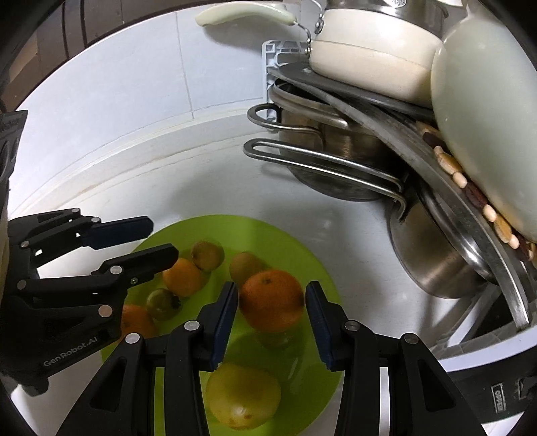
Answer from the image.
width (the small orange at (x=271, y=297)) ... 0.036 metres.
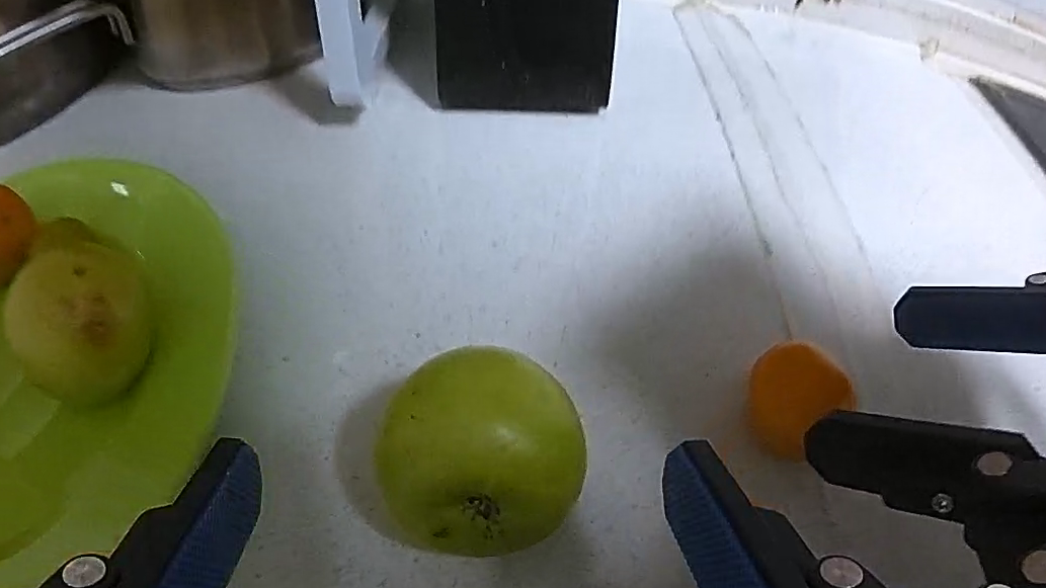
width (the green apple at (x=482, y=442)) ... 0.046 metres.
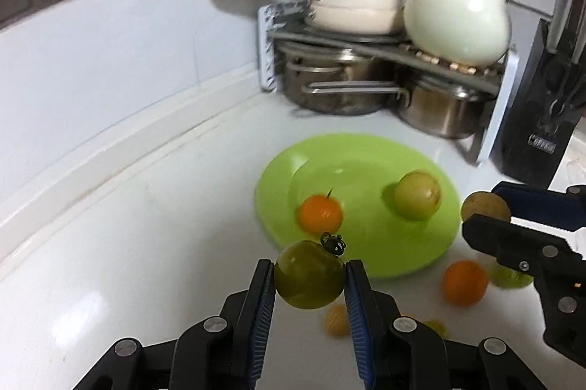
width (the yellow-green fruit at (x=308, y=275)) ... 0.027 metres.
